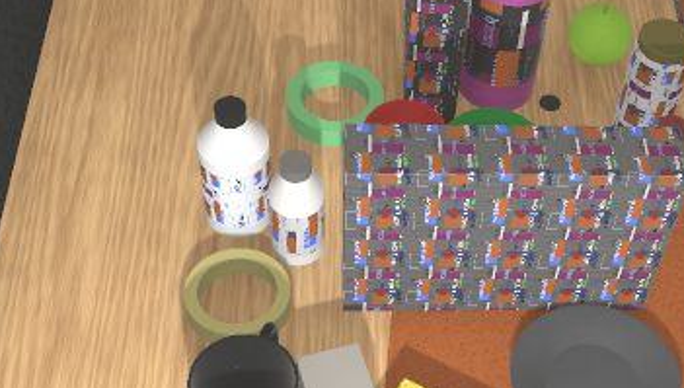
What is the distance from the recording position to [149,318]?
114.8 centimetres

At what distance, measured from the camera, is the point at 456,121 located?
1248 mm

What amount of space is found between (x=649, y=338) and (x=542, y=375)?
0.366 ft

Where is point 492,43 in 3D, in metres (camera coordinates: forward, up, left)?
(1.252, 0.158, -0.159)

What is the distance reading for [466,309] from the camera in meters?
1.151

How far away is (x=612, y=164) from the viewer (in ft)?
3.293

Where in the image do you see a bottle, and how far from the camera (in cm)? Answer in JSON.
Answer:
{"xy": [234, 170], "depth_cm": 113.0}

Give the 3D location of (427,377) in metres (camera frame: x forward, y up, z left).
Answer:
(1.106, -0.172, -0.081)

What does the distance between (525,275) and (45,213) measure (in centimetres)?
48.8

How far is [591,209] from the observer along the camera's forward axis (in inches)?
40.59

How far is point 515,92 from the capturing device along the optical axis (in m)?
1.307

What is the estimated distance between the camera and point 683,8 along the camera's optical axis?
108.92 inches

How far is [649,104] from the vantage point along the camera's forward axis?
123.6 centimetres
